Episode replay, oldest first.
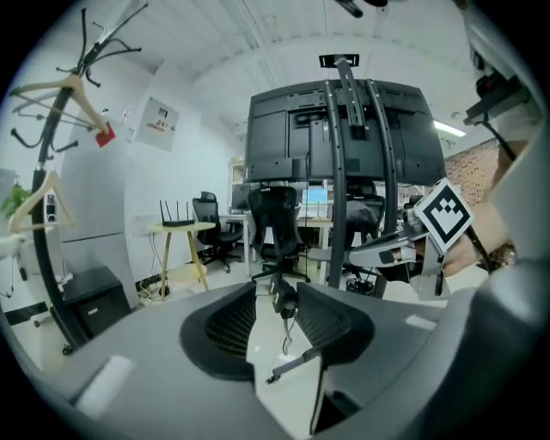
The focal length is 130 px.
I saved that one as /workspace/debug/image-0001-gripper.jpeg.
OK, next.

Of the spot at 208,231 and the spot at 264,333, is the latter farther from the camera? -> No
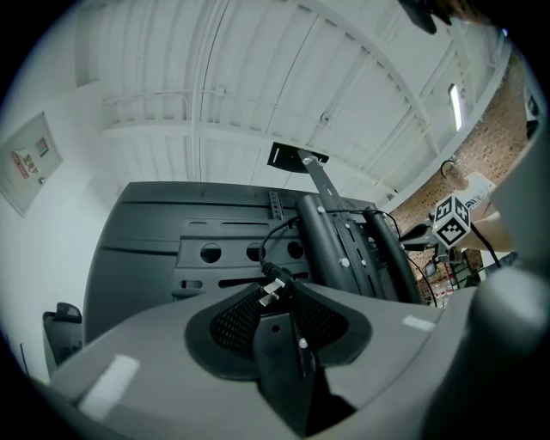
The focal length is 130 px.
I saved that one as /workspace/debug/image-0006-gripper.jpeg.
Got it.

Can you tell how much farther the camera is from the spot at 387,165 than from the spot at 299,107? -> Roughly 2.8 ft
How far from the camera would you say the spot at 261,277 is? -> Roughly 0.6 ft
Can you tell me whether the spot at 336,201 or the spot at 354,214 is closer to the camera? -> The spot at 336,201
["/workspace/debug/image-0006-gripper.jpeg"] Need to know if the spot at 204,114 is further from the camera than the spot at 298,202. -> Yes
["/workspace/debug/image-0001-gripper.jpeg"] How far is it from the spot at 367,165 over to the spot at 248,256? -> Roughly 4.9 ft
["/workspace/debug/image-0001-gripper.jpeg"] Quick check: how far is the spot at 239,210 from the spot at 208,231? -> Roughly 2.8 ft
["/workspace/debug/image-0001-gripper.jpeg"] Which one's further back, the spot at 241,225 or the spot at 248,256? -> The spot at 241,225
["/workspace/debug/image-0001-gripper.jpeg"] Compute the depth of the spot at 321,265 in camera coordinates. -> Roughly 4.2 ft
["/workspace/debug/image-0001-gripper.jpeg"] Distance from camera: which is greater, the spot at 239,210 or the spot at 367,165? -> The spot at 239,210
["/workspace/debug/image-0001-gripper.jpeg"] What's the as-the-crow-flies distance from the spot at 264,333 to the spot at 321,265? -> Roughly 2.8 ft
